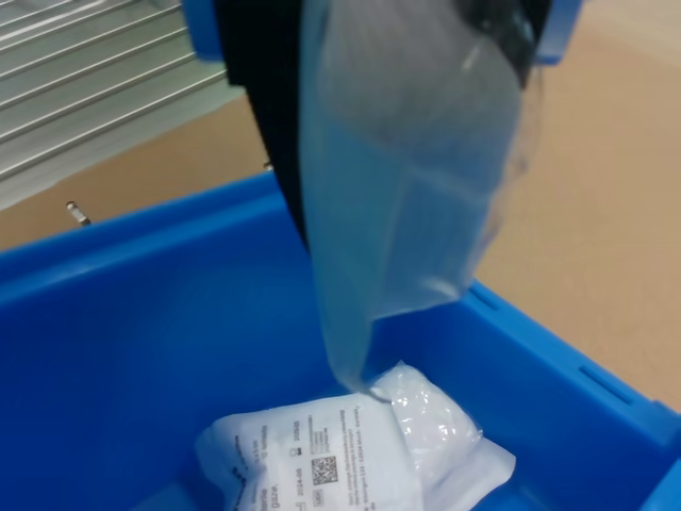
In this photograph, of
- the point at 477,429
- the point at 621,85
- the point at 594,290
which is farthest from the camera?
the point at 621,85

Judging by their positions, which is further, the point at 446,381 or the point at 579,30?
the point at 579,30

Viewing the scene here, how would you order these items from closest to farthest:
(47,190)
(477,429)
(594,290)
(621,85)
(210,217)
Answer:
(210,217), (477,429), (594,290), (47,190), (621,85)

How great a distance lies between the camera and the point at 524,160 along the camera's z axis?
42.1 centimetres

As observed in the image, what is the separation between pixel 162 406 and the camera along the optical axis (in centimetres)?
24.4

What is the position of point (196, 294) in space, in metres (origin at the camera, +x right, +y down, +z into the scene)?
(-0.050, 0.014, 0.223)

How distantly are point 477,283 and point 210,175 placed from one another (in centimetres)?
21.5

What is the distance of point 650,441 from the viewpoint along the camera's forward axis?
0.751 ft

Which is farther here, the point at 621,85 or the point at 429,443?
the point at 621,85

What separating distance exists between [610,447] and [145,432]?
0.171m

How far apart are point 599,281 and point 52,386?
27.8cm

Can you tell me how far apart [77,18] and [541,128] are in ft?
1.347

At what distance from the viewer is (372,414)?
0.230 meters

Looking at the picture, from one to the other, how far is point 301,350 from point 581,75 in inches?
13.67

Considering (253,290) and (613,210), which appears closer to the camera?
(253,290)

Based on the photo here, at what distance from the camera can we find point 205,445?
23.8cm

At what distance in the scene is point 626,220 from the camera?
393 mm

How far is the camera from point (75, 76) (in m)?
0.518

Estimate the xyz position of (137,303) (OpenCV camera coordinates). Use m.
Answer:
(-0.066, 0.016, 0.212)

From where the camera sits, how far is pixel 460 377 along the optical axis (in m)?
0.288

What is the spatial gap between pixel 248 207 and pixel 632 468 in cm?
16.4

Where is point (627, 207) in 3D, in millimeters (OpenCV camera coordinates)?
(172, -28, 401)

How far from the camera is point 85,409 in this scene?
0.739ft
